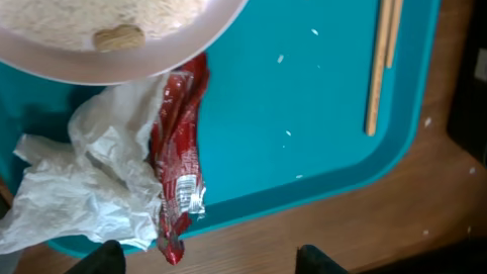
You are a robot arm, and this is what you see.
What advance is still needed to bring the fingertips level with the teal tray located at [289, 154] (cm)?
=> 16.5 cm.
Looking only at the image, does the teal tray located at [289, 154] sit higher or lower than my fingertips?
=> Higher.
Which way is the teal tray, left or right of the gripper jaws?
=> Right.
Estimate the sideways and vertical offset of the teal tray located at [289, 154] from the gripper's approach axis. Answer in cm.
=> 6.4 cm to the right; 5.5 cm down.
